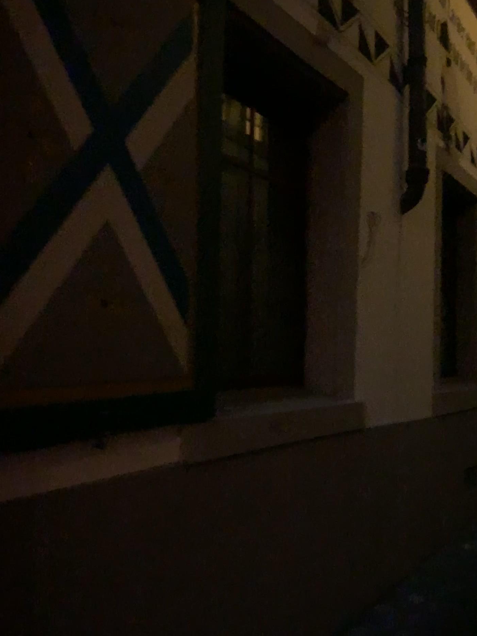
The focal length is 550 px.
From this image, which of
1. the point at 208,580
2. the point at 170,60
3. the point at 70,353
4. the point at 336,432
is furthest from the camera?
the point at 336,432

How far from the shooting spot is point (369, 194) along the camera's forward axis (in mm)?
2948

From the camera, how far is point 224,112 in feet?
8.80

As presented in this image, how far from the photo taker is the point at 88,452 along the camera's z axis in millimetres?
1487

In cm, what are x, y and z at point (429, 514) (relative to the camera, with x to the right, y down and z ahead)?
(122, 126, 352)

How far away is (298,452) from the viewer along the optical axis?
2307mm

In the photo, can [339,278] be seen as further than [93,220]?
Yes

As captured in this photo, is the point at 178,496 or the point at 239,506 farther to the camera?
the point at 239,506

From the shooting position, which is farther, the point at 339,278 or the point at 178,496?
the point at 339,278

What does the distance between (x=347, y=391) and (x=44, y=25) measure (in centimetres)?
201

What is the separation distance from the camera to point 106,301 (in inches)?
58.9

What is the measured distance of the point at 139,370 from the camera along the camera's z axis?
5.25 ft

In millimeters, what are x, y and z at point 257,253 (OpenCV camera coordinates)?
(89, -304, 2559)

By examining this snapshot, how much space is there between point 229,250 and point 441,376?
277 cm

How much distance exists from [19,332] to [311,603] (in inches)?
70.9

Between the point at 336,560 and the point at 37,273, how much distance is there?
6.47 ft

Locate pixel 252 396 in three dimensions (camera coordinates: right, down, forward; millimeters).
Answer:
(58, 330, 2302)

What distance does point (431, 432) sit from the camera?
11.7ft

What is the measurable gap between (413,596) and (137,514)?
6.35 ft

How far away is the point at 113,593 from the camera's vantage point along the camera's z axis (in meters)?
1.53

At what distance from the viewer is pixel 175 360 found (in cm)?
173

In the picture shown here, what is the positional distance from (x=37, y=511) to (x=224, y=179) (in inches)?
59.8

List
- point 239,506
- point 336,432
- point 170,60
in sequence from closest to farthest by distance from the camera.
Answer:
1. point 170,60
2. point 239,506
3. point 336,432
